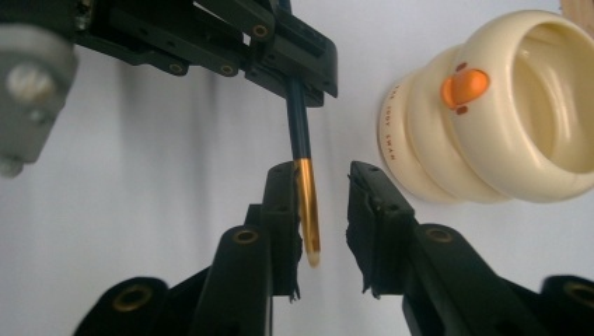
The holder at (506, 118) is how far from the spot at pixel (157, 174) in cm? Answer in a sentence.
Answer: The holder at (506, 118) lies at a distance from the spot at pixel (157, 174) of about 18.3 centimetres.
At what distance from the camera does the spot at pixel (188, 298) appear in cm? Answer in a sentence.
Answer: The camera sees the spot at pixel (188, 298) at a depth of 6.2 centimetres.
